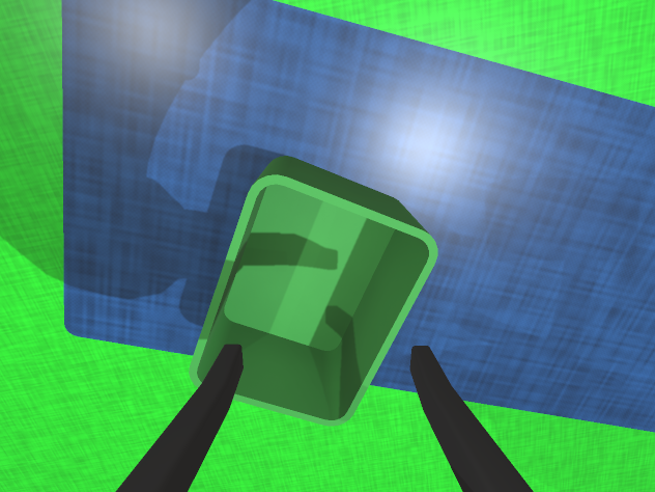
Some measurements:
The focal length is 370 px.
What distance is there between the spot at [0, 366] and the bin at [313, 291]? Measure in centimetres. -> 23.9 cm.
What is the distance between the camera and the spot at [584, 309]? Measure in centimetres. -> 27.5 cm.
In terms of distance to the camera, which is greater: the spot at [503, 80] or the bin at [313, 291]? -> The bin at [313, 291].
